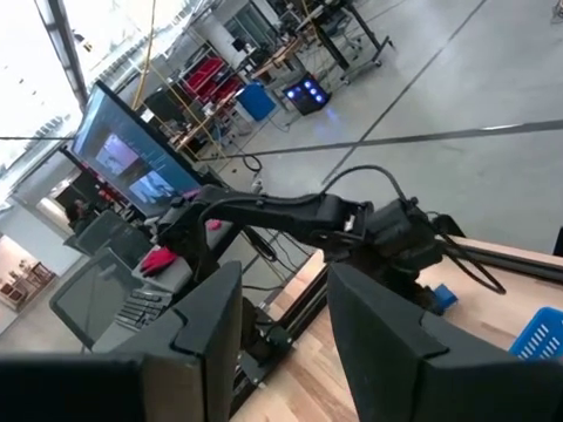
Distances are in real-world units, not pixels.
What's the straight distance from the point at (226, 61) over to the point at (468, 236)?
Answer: I'd say 4.47 m.
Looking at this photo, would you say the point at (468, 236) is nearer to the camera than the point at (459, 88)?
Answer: Yep.
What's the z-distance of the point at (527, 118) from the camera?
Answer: 2.40 m or so.
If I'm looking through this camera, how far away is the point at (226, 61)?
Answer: I'd say 5.45 m.
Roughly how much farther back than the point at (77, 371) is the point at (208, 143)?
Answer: Around 5.62 m deeper.
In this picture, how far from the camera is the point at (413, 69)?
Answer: Close to 4.19 m.
